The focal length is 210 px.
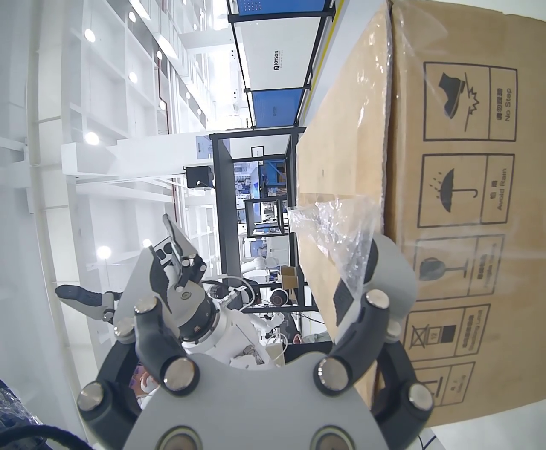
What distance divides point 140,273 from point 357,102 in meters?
0.15

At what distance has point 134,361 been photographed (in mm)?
71

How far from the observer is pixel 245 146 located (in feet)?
11.11

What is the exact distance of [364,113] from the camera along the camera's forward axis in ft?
0.35

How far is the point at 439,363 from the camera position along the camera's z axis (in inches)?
4.55

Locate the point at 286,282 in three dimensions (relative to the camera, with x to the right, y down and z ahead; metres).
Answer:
(0.096, 0.269, 0.953)

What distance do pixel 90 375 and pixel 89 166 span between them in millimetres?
2651

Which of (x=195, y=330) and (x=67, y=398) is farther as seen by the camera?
(x=67, y=398)

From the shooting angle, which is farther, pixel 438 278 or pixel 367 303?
pixel 438 278

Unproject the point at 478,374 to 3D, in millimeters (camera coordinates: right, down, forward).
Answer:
(134, 93, 115)

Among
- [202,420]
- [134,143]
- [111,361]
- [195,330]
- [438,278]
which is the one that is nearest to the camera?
[202,420]

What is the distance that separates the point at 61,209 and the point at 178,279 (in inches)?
130.77

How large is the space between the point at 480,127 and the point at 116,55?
5.02 metres

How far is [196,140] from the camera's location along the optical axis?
305.7 centimetres

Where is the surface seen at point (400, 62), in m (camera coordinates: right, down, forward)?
(0.063, -0.076, 0.087)

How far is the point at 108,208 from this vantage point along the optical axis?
3.21 meters

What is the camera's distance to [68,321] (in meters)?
2.43

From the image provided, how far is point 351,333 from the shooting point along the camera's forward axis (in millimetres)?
68

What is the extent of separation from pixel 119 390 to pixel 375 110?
0.500 ft

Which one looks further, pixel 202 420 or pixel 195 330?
pixel 195 330

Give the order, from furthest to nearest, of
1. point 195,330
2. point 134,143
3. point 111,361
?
1. point 134,143
2. point 195,330
3. point 111,361

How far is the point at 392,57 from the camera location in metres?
0.09

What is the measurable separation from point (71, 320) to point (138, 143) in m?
2.53
